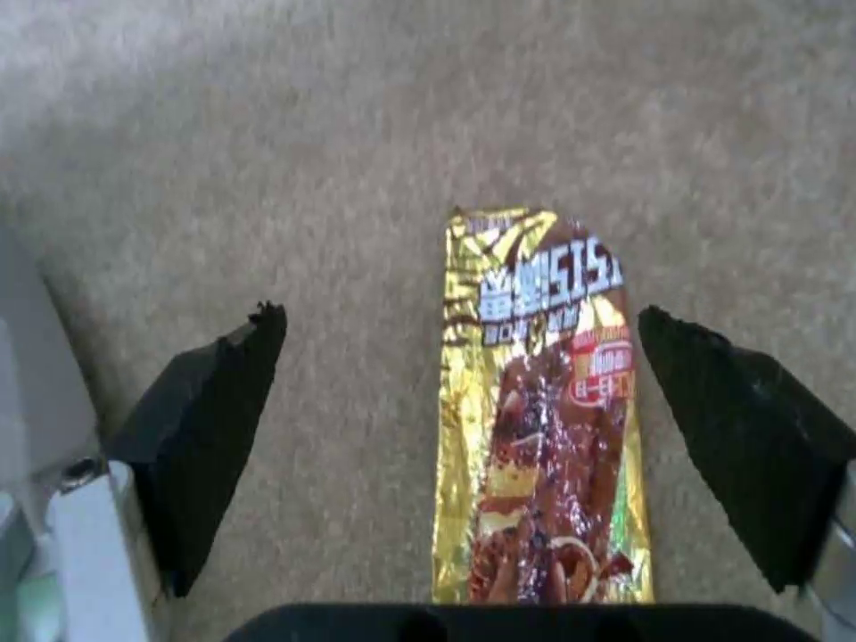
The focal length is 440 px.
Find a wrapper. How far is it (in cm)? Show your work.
Pixel: (544, 427)
Opposite edges: (439, 405), (636, 405)
Size in the image = 636 - 439 = 197 px
Real size ≈ 7.1 cm
Depth = focal length * real size / size in the image = 440 * 7.1 / 197 = 15.9 cm
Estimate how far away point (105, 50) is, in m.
0.31
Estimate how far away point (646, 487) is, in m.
0.15
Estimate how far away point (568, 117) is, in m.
0.21
